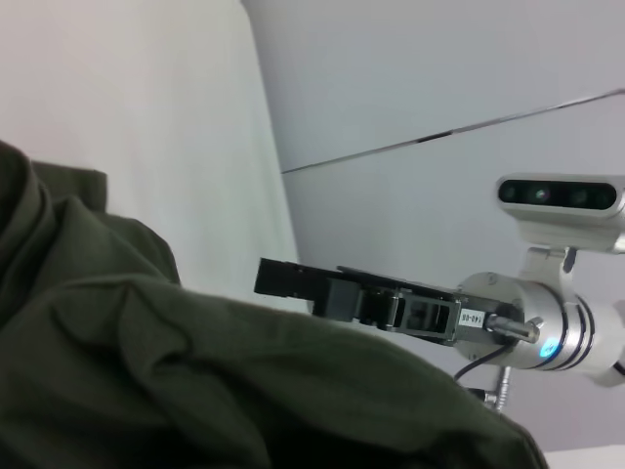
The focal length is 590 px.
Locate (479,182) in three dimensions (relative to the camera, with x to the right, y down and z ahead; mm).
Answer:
(189, -61, 650)

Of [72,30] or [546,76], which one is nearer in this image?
[72,30]

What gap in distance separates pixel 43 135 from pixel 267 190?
340mm

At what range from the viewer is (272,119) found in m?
0.71

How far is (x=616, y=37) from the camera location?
0.60 metres

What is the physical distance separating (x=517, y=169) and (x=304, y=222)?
245mm

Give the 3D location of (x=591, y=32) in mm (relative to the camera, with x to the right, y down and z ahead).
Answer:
(287, -207, 604)

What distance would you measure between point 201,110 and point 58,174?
225 millimetres

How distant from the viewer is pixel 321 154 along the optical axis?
698 millimetres

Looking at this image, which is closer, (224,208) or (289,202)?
(224,208)

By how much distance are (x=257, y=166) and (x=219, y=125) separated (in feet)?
0.29

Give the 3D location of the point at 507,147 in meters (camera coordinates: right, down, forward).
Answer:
(0.214, -0.097, 0.638)

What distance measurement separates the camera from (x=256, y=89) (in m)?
0.67

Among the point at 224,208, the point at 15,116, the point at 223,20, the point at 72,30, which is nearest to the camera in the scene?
the point at 15,116

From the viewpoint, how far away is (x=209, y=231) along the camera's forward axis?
472mm

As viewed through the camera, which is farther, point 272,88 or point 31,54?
point 272,88

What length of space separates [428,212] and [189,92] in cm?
30.6

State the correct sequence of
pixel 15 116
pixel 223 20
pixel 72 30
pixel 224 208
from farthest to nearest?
pixel 223 20 > pixel 224 208 > pixel 72 30 > pixel 15 116

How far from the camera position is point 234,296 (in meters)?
0.49

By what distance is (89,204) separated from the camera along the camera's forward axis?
0.31 m

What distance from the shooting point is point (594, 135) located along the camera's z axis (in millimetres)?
613

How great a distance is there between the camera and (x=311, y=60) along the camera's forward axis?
690 mm

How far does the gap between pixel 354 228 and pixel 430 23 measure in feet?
0.78
